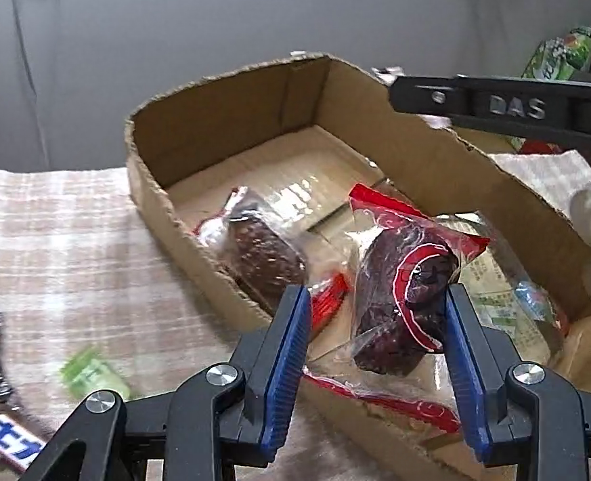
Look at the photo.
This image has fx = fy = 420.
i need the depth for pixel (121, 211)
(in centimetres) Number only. 23
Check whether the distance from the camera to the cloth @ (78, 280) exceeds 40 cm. No.
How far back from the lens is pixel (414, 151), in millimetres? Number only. 265
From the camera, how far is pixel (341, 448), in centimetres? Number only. 18
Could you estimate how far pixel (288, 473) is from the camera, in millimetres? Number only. 165
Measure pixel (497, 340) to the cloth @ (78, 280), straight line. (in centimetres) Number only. 20
